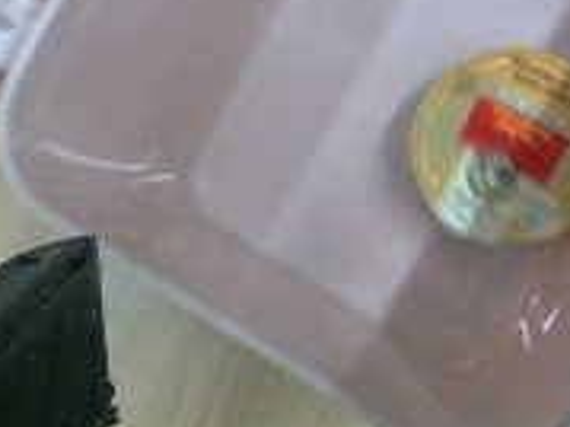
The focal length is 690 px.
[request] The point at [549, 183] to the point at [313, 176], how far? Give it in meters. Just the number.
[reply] 0.090
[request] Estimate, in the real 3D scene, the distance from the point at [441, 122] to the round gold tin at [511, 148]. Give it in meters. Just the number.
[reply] 0.027
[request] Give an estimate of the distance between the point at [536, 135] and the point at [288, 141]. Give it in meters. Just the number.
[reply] 0.096
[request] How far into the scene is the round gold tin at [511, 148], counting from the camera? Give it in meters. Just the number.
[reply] 0.254
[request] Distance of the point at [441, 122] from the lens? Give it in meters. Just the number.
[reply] 0.261
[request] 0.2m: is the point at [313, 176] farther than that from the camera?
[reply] yes
